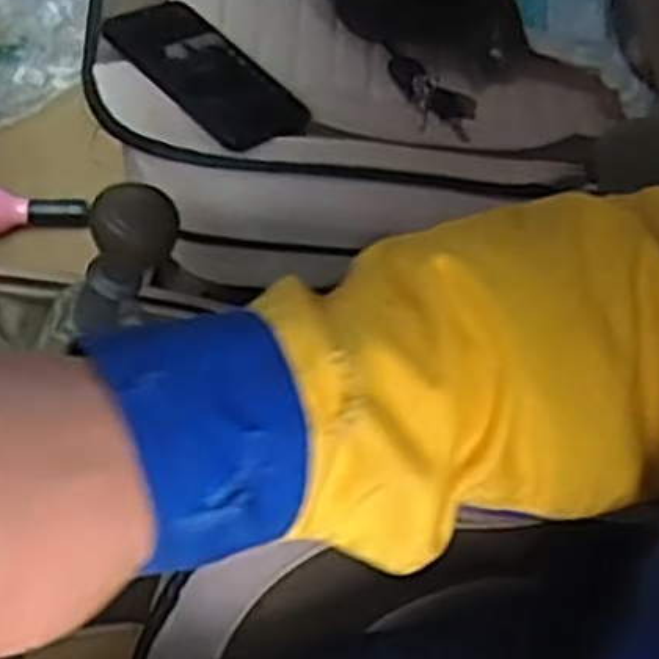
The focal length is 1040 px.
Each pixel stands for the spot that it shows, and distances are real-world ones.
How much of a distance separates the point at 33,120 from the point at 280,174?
1.623 ft

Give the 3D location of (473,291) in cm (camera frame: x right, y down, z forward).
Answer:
(4.4, -1.2, 31.4)

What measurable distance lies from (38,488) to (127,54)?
59.2cm

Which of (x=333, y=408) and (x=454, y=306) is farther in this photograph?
(x=454, y=306)

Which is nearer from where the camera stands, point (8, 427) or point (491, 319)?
point (8, 427)

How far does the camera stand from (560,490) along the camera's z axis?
347 mm

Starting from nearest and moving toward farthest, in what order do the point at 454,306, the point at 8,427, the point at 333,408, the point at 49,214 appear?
the point at 8,427 < the point at 333,408 < the point at 454,306 < the point at 49,214

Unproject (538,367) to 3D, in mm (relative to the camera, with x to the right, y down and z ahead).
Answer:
(65, 12, 316)

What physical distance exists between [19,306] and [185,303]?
11.6cm

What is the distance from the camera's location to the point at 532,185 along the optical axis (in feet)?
2.543

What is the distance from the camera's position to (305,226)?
746mm

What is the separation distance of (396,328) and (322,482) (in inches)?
1.98

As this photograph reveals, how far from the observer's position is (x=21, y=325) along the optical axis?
2.460 ft

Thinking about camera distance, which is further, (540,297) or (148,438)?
(540,297)

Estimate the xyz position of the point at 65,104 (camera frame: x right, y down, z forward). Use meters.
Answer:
(-0.282, -0.243, 1.134)

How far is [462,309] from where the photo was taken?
313 mm

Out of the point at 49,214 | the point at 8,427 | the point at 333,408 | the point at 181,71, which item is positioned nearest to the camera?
the point at 8,427

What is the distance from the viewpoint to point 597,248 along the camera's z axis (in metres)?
0.334

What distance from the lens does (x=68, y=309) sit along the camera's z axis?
0.673m

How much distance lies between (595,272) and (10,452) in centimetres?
18.3

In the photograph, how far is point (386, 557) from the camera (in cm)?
34.0

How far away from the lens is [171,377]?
0.269 m
